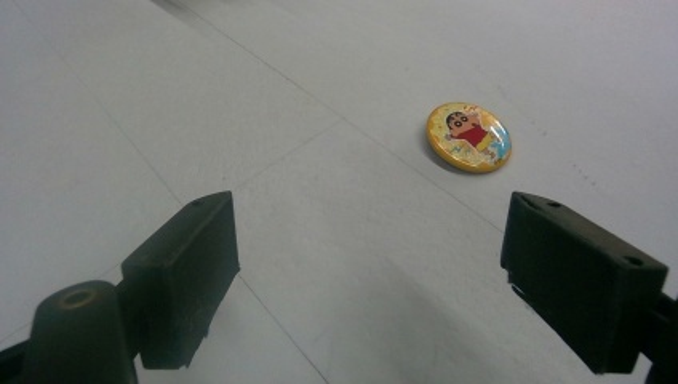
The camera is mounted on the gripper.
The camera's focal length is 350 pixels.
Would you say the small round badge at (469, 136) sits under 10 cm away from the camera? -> no
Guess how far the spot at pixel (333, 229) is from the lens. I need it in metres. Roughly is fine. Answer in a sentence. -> The spot at pixel (333, 229) is at a depth of 0.15 m.
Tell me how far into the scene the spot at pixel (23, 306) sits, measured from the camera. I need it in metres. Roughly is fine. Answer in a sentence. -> The distance between the lens and the spot at pixel (23, 306) is 0.13 m.
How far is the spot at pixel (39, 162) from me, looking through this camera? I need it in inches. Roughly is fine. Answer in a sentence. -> In this image, the depth of the spot at pixel (39, 162) is roughly 7 in.
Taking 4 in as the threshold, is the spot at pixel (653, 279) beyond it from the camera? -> no
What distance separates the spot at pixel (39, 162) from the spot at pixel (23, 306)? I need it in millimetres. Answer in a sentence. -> The real-world distance between the spot at pixel (39, 162) and the spot at pixel (23, 306) is approximately 77 mm.
